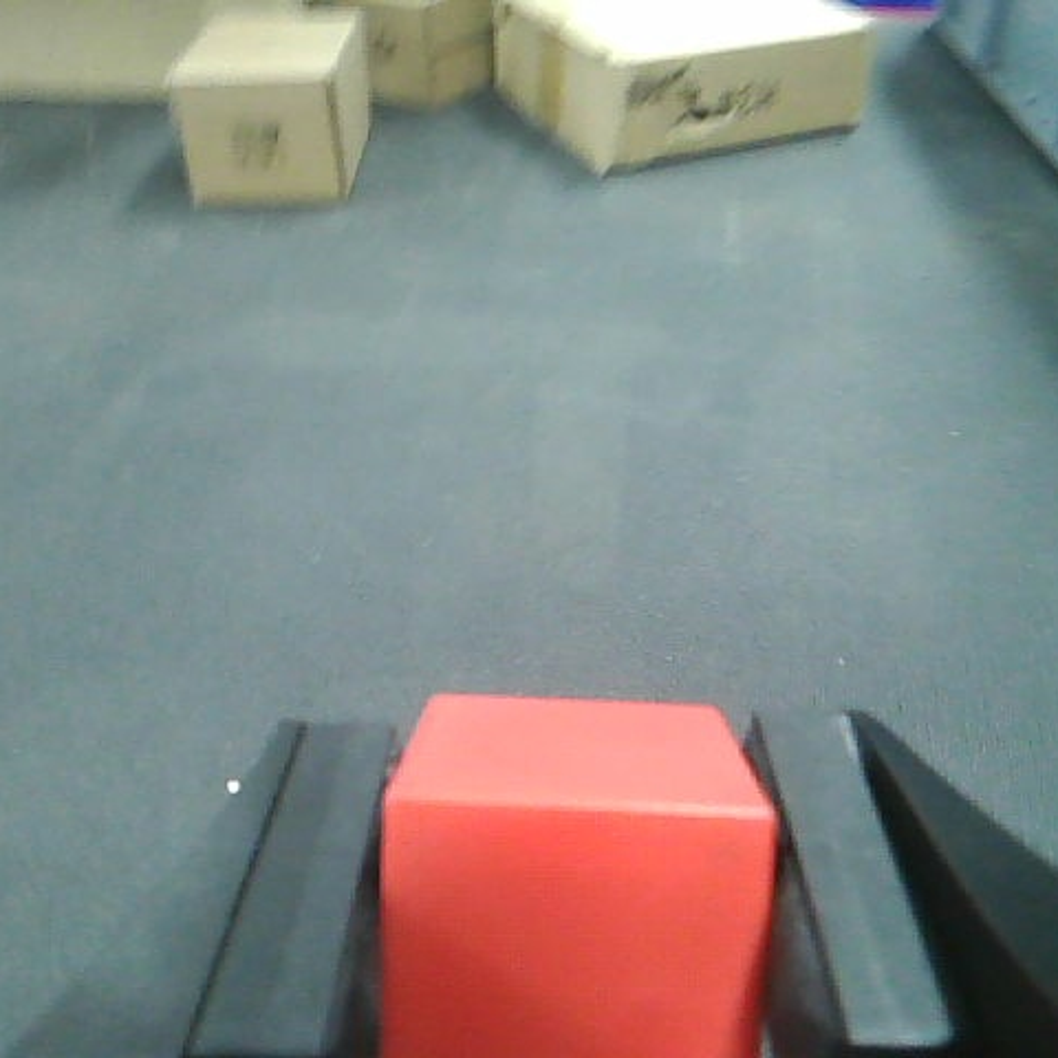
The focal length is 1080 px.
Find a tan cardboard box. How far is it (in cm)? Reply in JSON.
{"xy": [635, 82], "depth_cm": 81.9}
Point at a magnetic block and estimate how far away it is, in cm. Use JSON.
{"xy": [583, 847], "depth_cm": 9.2}
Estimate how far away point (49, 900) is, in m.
0.369
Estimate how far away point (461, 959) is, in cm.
9.4
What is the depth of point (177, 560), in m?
0.504
